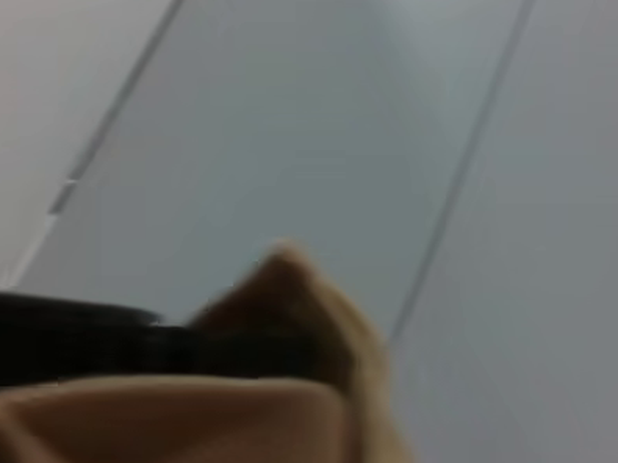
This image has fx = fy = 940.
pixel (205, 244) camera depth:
0.77 meters
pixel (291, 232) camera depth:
0.73 meters
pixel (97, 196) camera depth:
0.89 meters
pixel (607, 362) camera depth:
0.54 meters
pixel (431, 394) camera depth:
0.59 meters
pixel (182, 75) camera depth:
0.92 meters
